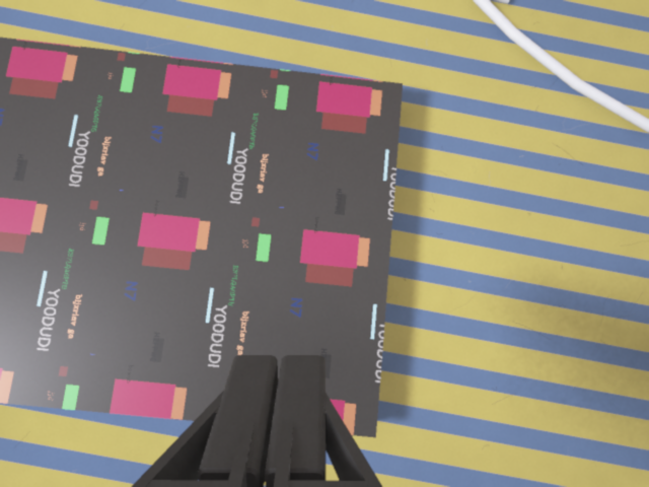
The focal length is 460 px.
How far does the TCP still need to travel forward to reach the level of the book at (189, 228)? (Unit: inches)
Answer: Approx. 4.0in
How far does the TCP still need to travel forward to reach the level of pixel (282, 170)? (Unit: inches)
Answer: Approx. 4.6in
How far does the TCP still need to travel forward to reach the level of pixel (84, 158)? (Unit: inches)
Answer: Approx. 4.6in
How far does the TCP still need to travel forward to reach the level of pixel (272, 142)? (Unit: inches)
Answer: Approx. 4.9in
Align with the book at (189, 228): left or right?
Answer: Left
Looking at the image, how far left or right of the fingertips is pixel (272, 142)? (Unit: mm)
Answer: Left: 14mm
